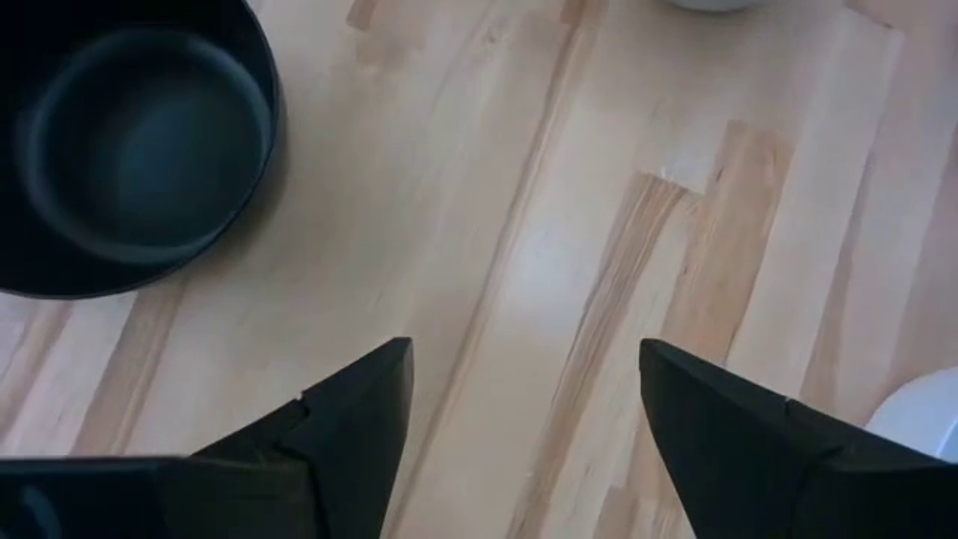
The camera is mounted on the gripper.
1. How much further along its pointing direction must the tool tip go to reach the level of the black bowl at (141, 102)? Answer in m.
0.188 m.
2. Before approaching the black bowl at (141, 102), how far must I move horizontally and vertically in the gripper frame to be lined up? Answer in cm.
Left: 20.2 cm, then up: 5.5 cm.
